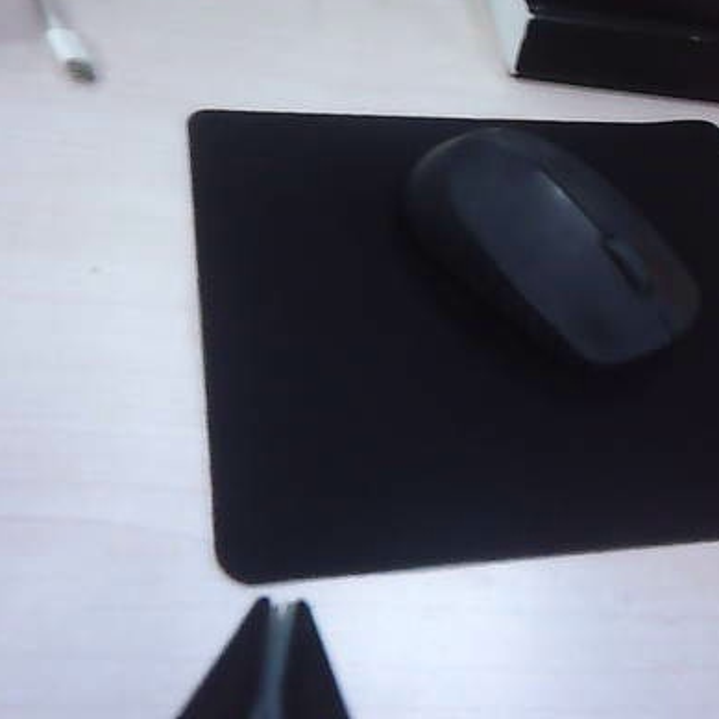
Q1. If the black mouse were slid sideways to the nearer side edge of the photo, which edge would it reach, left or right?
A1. right

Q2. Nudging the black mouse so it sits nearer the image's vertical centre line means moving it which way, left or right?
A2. left

